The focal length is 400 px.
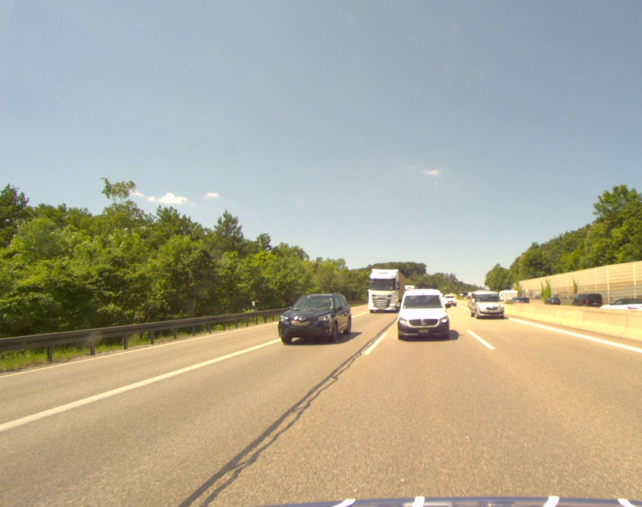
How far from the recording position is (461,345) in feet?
39.0

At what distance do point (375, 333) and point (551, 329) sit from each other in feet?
25.6

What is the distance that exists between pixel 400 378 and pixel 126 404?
4.67 meters

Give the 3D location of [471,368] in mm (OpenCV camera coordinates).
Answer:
(3300, 2513, 7970)

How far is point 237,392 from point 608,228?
65.5 meters

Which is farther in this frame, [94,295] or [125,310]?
[125,310]

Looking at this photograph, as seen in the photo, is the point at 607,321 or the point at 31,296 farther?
the point at 31,296

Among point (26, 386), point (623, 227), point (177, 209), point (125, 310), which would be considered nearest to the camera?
point (26, 386)

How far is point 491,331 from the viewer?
624 inches

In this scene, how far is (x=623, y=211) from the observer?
49106 mm

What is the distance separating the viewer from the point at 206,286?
34.8m

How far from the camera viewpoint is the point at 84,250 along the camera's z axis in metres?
24.0

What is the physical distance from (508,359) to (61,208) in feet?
202

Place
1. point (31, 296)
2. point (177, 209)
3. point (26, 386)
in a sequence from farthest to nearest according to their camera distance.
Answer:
1. point (177, 209)
2. point (31, 296)
3. point (26, 386)

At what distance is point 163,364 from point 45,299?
31.9 ft

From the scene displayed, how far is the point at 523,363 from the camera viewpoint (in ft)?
27.1

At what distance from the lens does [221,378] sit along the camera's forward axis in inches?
351

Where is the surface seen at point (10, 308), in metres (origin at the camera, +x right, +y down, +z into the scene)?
(-10.74, 2.20, 17.53)

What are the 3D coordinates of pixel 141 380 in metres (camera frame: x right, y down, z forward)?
(-3.60, 2.75, 9.33)

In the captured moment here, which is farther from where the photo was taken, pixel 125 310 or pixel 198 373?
pixel 125 310

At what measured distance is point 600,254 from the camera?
190 feet

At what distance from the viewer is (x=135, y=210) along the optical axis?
34885mm

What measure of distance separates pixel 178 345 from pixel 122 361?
3.54 metres
